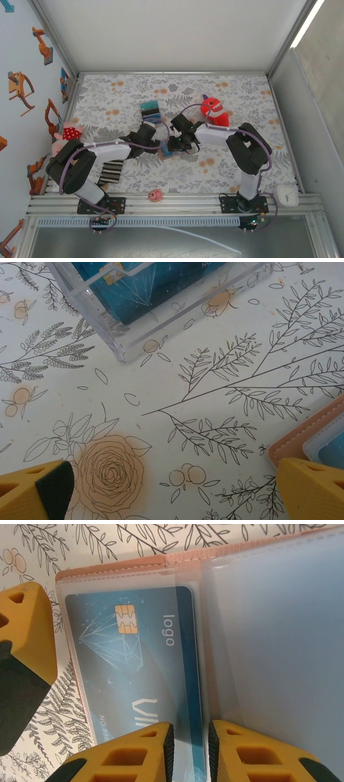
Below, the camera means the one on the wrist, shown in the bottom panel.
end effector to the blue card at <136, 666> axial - 1.4 centimeters.
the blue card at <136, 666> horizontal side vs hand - Left.
